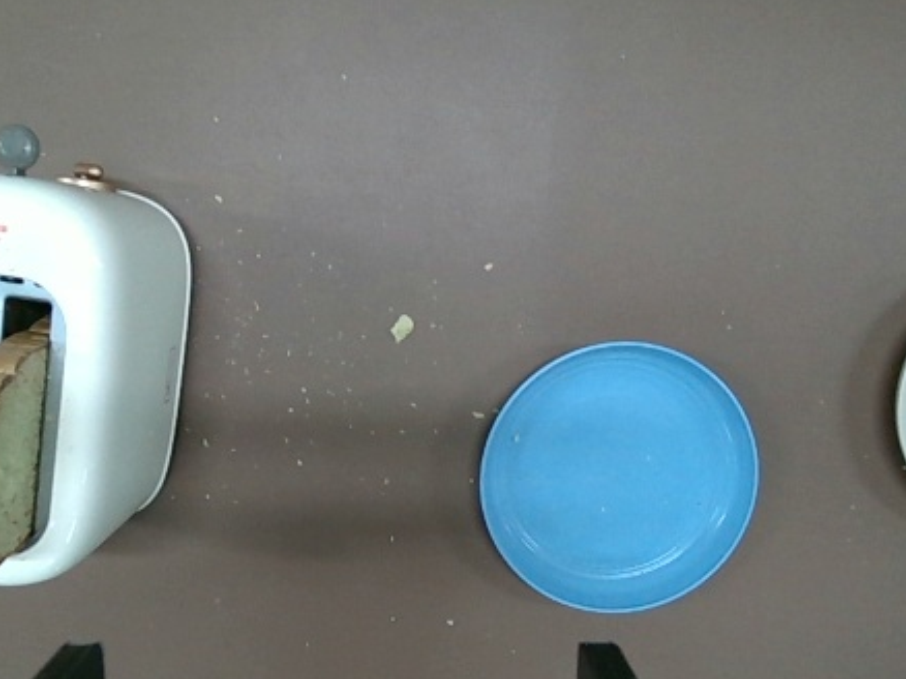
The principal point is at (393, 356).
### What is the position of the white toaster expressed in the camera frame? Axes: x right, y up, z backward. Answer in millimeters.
(-151, 15, -425)

